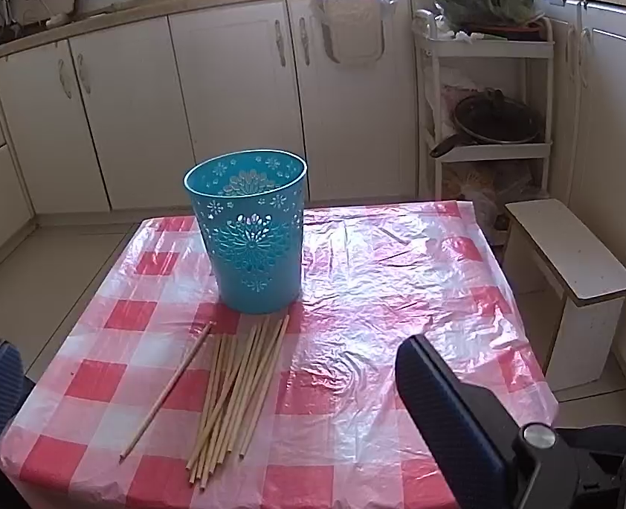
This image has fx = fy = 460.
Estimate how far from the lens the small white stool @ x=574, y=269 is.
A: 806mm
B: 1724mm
A
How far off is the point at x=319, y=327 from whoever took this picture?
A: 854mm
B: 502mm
B
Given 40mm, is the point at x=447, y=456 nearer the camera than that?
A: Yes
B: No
B
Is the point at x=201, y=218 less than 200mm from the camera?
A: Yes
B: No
B
